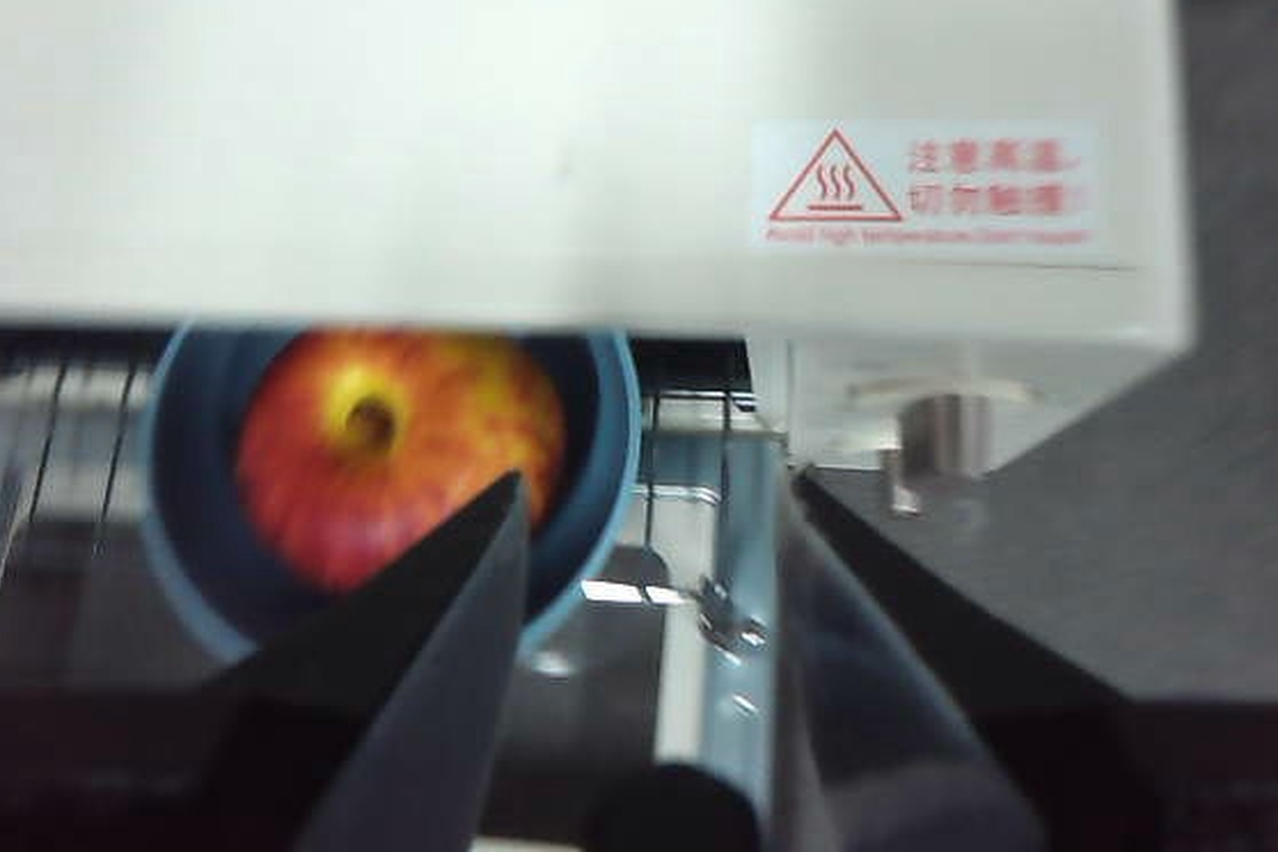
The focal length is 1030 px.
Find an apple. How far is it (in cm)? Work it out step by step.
Location: (379, 429)
Edge pixels: (237, 460), (562, 460)
Apparent size = 562 − 237 = 325 px
Real size ≈ 7.3 cm
Distance from the camera = focal length × real size ÷ apparent size = 1030 × 7.3 ÷ 325 = 23.1 cm
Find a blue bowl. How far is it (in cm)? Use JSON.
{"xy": [237, 594], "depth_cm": 23.1}
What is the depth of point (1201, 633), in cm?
33.4
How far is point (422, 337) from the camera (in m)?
0.226
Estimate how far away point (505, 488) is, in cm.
12.0
